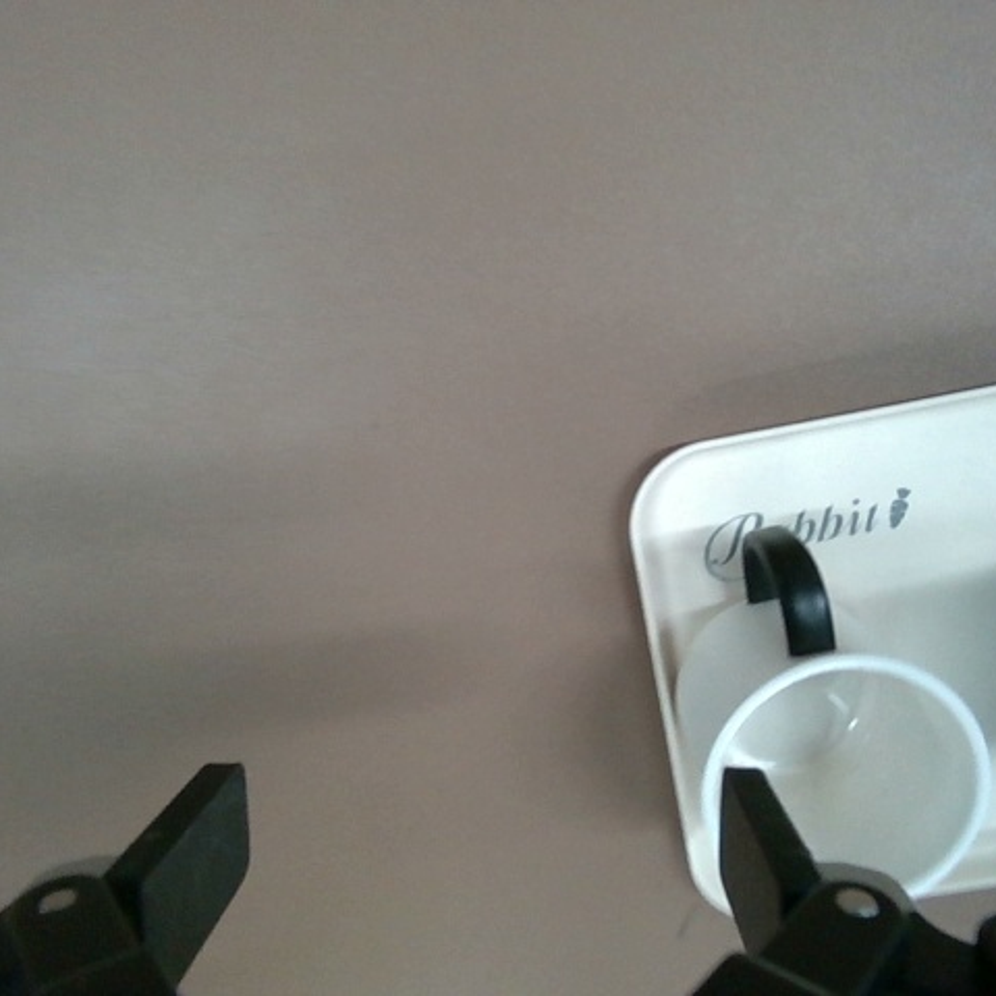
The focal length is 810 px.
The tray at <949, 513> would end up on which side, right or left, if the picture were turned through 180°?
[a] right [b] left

[b]

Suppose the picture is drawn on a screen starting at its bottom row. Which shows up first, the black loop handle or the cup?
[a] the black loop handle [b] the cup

[b]

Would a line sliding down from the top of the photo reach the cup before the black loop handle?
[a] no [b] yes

[a]

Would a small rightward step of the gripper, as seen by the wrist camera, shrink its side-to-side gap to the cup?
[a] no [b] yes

[b]

